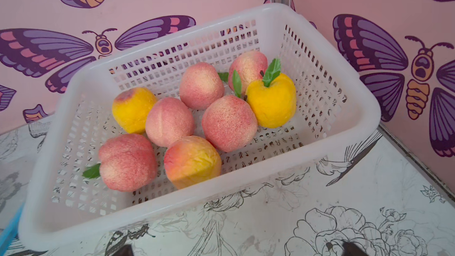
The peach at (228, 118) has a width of 6.7 centimetres.
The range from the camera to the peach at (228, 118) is 25.6 centimetres.
